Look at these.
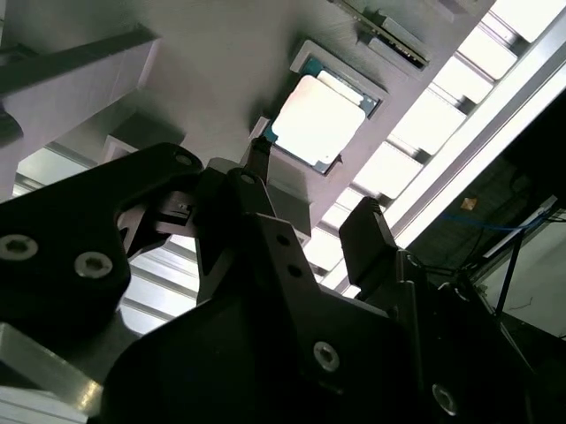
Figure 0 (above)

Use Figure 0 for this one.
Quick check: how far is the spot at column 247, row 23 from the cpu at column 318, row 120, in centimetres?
6.4 cm
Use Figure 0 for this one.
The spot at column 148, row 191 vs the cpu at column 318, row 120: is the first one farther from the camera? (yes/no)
no
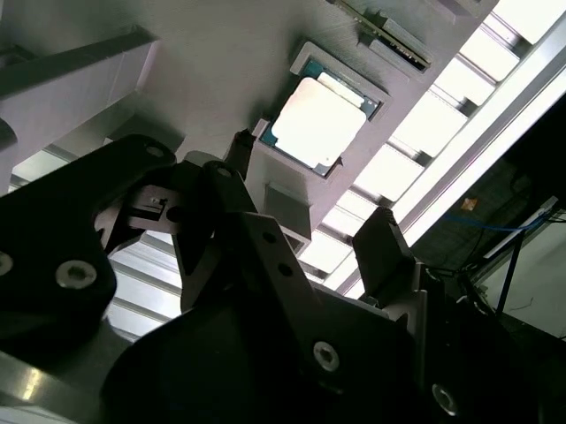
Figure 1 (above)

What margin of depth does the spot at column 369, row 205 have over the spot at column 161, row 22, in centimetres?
6.7 cm
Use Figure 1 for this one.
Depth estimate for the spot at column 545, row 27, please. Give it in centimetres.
18.7 cm
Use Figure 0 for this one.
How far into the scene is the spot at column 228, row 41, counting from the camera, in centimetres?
18.9 cm
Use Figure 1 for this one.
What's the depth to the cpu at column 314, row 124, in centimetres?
19.5 cm
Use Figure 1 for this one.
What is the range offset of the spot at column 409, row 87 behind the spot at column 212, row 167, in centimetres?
8.4 cm
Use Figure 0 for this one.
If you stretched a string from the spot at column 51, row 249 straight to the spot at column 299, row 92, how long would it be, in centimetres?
15.2 cm
